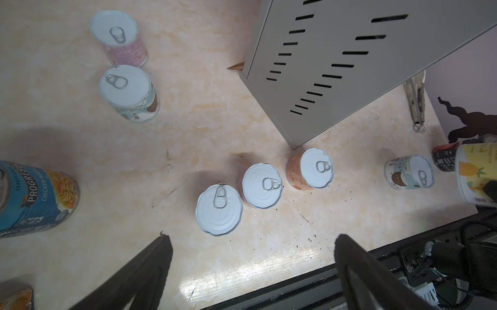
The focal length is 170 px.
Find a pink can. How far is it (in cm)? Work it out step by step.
Position in the image: (112, 26)
Edge pixels: (104, 50), (137, 27)
Span in the image = √((137 - 104)² + (50 - 27)²) = 40 px
True span ≈ 7.0 cm
Depth = focal length · true span / span in the image = 170 · 7.0 / 40 = 29.8 cm
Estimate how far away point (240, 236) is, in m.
0.328
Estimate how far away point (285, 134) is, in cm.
39.3
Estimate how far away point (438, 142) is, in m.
0.538
